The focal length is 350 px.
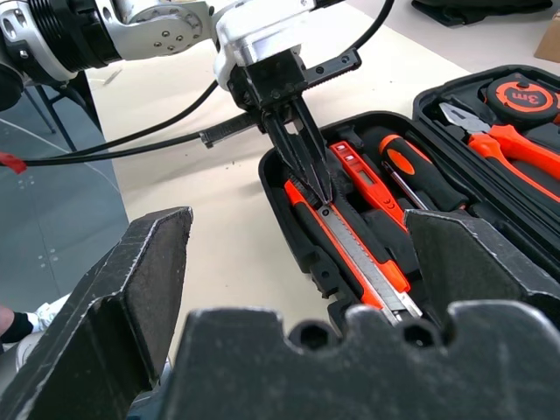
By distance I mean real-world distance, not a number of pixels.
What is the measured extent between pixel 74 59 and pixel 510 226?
32.1 centimetres

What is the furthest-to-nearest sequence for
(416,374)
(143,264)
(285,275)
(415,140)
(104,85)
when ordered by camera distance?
(104,85)
(415,140)
(285,275)
(143,264)
(416,374)

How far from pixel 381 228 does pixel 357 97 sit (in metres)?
0.19

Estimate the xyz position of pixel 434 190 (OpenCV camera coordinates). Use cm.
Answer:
(11.0, -1.3, 24.4)

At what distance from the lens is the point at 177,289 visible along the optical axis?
0.281 ft

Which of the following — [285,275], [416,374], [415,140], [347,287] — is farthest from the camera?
[415,140]

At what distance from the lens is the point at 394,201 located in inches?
9.61

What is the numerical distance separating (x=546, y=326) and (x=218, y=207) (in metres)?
0.25

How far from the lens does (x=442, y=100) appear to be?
1.013ft

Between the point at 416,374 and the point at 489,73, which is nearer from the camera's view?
the point at 416,374

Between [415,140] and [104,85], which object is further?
[104,85]

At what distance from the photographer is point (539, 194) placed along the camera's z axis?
22.8 cm

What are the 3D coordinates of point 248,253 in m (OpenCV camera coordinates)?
(-0.020, 0.032, 0.251)

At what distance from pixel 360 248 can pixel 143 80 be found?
1.136 feet

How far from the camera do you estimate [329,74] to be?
0.798 ft

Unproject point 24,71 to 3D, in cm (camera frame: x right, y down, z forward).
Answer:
(-18.4, -10.0, 25.1)

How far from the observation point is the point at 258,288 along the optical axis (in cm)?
23.3

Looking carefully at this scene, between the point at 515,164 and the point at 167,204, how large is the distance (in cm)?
27.2

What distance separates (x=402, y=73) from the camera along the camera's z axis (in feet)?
1.28

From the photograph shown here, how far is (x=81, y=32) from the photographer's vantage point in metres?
0.24

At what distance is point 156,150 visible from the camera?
0.33m

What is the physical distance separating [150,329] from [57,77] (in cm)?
26.8
